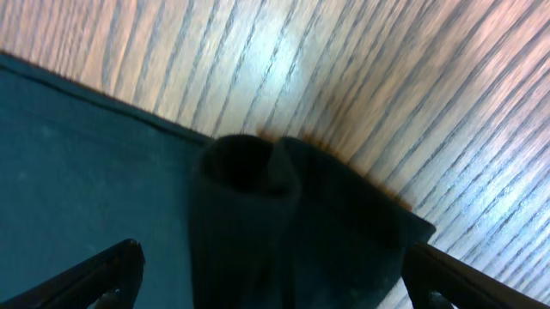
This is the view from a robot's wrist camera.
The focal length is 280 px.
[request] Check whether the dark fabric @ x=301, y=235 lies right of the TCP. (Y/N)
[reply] Y.
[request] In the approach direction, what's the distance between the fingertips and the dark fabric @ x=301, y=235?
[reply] 30 millimeters.
